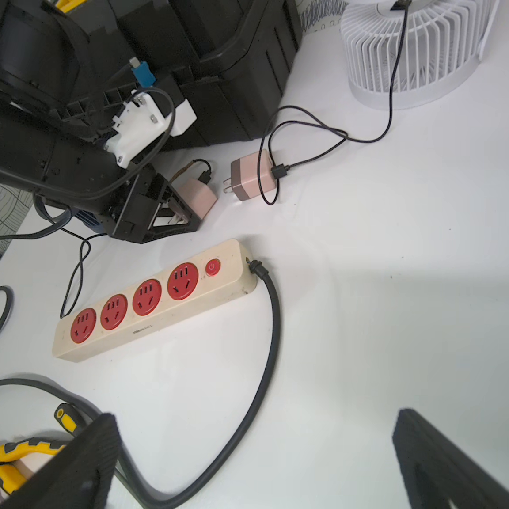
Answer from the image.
Viewing this photo the right way up, on which side of the cream power strip does the white desk fan appear: right or left?
[A] right [B] left
[A]
Asked which side of the white desk fan the pink plug adapter is on, which answer would be the truth, left or right?
[A] right [B] left
[B]
Would shifting the gripper to the right, as the camera sees it, shrink its sideways misalignment with the cream power strip?
[A] no [B] yes
[A]
Turn this photo upside down. Is the gripper then to the right or left of the pink plug adapter?
[A] right [B] left
[B]
